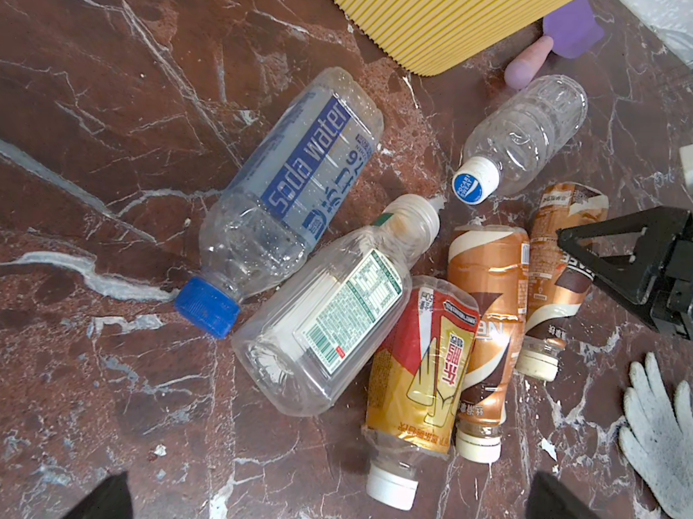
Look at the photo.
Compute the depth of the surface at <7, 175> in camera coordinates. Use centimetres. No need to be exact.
around 21 centimetres
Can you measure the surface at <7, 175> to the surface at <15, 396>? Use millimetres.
around 101 millimetres
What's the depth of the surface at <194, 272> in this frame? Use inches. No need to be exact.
around 10 inches
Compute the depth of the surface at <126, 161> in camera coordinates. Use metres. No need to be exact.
around 0.24 metres
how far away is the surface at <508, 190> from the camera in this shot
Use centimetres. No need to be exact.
around 37 centimetres
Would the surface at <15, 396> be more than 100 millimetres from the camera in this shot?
yes
